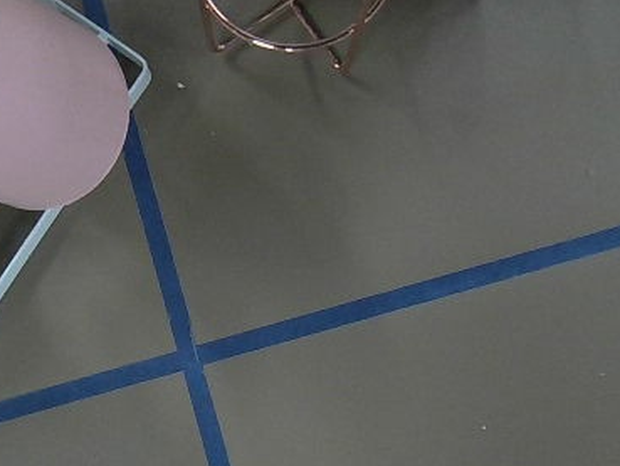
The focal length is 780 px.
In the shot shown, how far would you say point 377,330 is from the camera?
37.8 cm

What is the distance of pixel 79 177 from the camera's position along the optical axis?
29.1cm

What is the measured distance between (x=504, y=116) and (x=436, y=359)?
0.398 feet

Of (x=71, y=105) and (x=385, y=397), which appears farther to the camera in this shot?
(x=385, y=397)

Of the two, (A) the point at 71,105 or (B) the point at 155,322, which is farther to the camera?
(B) the point at 155,322

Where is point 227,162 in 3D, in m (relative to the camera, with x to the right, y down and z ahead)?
(-0.040, -0.034, 0.382)

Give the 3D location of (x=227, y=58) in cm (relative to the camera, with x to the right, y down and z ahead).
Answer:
(-4.0, -8.5, 38.7)

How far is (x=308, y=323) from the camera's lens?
377 mm

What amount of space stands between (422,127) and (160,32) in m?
0.136

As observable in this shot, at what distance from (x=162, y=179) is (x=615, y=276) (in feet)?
0.731

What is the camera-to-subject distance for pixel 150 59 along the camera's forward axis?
38.6 centimetres

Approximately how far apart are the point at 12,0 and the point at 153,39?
14.3 cm

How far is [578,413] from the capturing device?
37.9cm

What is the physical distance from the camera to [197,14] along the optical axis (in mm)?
389

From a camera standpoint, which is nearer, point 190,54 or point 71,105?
point 71,105

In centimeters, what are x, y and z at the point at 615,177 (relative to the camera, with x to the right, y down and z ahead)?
(14.6, -2.6, 39.2)

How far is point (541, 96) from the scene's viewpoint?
0.394m

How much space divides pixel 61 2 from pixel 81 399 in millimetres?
194

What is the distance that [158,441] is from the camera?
367mm

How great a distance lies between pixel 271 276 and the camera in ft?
1.239

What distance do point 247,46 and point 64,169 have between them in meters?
0.140
